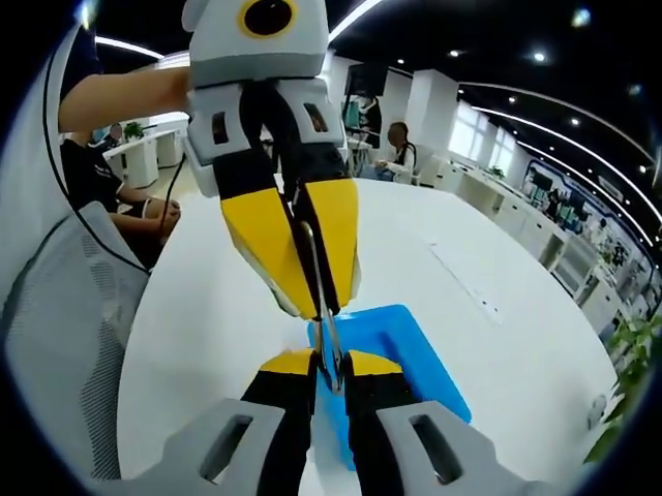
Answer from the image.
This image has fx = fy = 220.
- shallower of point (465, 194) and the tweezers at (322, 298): The tweezers at (322, 298).
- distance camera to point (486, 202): 2.54 metres.
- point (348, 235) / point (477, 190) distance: 3.31 metres.
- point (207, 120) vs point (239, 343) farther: Point (239, 343).
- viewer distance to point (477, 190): 2.52 metres.
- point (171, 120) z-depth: 2.74 metres.
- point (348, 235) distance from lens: 0.08 metres.
